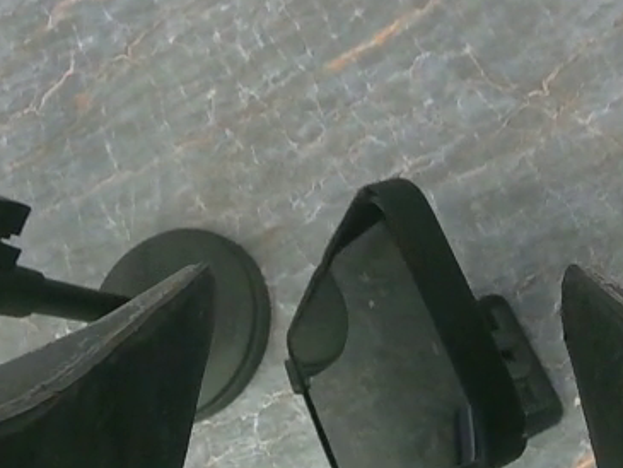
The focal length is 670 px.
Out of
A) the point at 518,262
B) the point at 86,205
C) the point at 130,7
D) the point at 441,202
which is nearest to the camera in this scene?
the point at 518,262

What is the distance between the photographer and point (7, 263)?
281mm

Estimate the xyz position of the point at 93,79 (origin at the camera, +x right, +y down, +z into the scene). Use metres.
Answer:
(-0.153, -0.110, 0.487)

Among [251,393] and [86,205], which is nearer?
[251,393]

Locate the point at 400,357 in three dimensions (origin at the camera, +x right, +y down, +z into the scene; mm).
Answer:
(24, 32, 177)

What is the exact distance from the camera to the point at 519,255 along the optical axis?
341mm

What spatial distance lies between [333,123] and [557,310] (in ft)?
0.560

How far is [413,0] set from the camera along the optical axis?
0.405m

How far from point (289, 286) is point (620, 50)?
0.750 ft

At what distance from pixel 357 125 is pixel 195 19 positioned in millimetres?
153

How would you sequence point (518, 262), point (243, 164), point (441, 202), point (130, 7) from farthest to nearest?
point (130, 7)
point (243, 164)
point (441, 202)
point (518, 262)

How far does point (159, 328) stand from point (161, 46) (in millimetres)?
389

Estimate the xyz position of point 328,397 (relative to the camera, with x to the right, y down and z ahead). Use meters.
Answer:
(0.007, 0.061, 0.255)

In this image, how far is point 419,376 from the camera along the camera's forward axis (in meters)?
0.169

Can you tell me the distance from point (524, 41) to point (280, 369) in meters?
0.232

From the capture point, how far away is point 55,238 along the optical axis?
461 mm

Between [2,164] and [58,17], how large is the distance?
11.8 cm

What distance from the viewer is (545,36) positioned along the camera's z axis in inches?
14.40

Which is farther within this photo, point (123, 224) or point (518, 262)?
point (123, 224)

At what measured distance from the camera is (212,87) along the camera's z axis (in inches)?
17.53

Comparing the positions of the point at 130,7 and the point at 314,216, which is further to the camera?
the point at 130,7

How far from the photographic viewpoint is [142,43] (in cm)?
47.9

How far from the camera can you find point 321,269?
0.702ft
